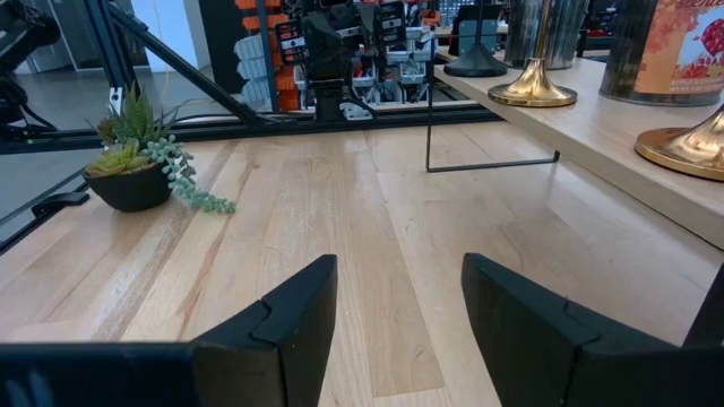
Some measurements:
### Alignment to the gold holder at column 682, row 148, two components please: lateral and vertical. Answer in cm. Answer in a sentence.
Aligning the claw with the gold holder at column 682, row 148 in the gripper frame takes 14.0 cm right and 2.2 cm up.

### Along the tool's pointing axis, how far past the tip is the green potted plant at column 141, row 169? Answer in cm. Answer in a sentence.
Along the tool axis, the green potted plant at column 141, row 169 sits beyond the tool tip by 32.8 cm.

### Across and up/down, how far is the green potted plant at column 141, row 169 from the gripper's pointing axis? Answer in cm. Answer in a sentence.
In gripper coordinates, pointing the fingers straight at the green potted plant at column 141, row 169 calls for a shift of 27.7 cm left and 5.3 cm down.

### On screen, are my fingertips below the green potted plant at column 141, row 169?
Yes.

